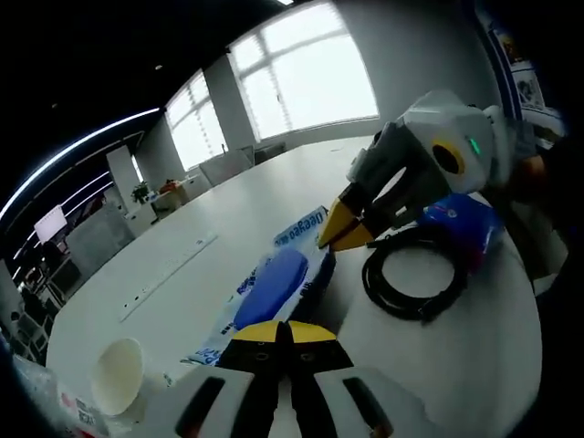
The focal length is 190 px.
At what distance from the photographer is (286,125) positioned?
231.2cm

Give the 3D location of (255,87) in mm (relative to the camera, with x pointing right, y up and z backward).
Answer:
(-496, 2043, -2158)

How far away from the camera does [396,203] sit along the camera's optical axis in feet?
0.478

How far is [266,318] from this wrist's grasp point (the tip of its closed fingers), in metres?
0.030

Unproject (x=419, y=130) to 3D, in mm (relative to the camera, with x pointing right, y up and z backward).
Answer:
(85, 66, -93)

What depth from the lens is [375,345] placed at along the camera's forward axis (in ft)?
0.432

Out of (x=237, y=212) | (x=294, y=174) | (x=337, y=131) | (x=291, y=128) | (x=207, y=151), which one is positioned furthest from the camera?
(x=207, y=151)

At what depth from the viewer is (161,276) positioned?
33.1cm

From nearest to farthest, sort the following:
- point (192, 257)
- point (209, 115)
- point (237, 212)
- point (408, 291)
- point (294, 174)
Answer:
point (408, 291), point (192, 257), point (237, 212), point (294, 174), point (209, 115)

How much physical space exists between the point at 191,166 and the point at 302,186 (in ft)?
13.634

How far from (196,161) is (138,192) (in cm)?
143.9

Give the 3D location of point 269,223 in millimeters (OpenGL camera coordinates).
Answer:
(-42, 16, -398)

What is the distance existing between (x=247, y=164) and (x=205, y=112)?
2355 mm

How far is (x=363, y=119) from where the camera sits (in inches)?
69.56

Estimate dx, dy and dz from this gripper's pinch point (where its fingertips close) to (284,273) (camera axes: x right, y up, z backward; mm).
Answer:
(-3, 12, -50)

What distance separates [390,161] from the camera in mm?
134

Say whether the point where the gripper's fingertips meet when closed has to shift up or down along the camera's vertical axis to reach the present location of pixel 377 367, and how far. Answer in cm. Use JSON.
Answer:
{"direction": "down", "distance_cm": 5.7}

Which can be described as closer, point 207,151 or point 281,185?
point 281,185

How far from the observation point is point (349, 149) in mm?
944

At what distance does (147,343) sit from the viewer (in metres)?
0.180

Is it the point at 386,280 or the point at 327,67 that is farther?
the point at 327,67

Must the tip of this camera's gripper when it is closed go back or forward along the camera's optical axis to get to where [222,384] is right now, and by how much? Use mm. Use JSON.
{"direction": "back", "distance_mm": 75}

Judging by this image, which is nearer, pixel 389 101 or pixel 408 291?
pixel 408 291

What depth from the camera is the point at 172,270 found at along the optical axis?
0.340 metres

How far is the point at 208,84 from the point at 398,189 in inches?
142.50

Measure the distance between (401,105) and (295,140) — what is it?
1412 mm

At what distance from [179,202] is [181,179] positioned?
5.883 feet
